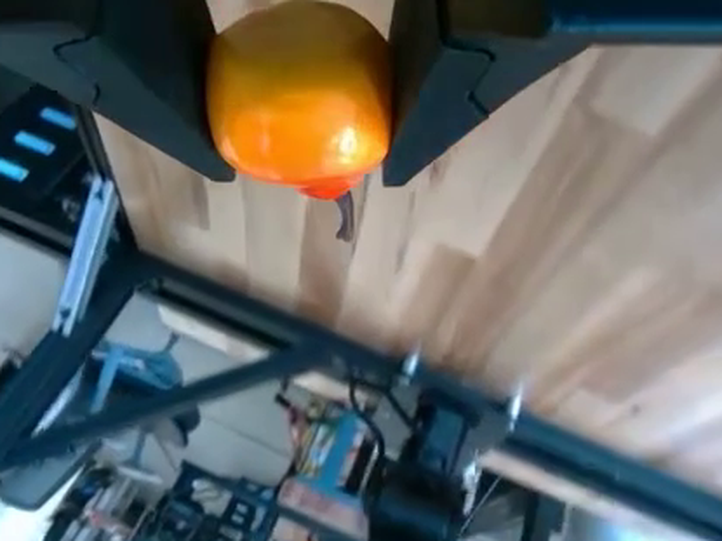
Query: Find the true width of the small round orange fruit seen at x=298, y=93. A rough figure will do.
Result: roughly 3 centimeters
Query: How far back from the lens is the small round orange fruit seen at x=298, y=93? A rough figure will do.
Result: roughly 8 centimeters
